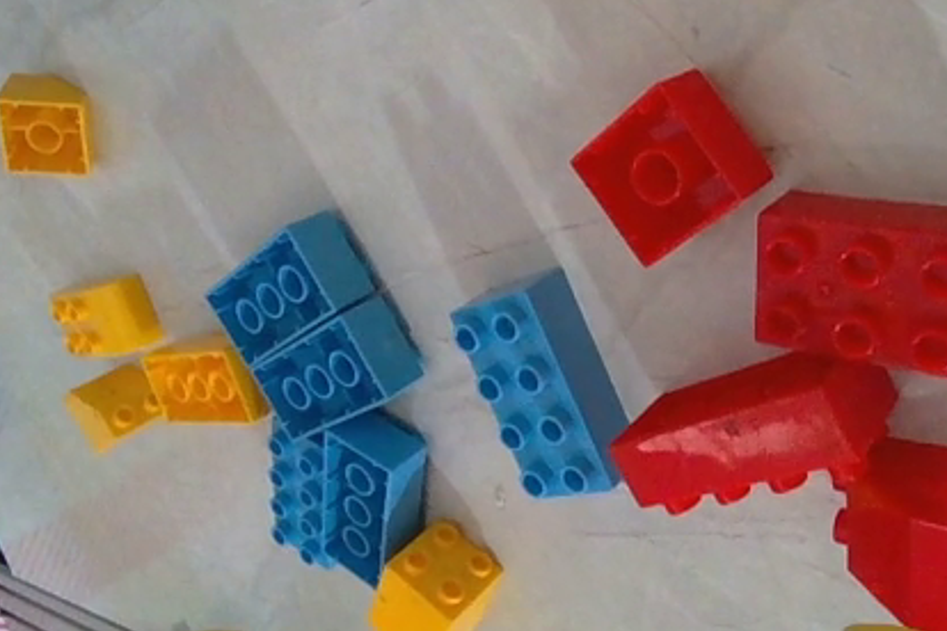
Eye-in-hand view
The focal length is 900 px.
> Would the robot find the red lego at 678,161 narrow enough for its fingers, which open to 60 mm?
yep
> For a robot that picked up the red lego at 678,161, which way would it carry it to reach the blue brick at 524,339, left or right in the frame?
left
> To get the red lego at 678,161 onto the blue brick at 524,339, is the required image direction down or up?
down
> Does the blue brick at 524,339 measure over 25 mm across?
yep
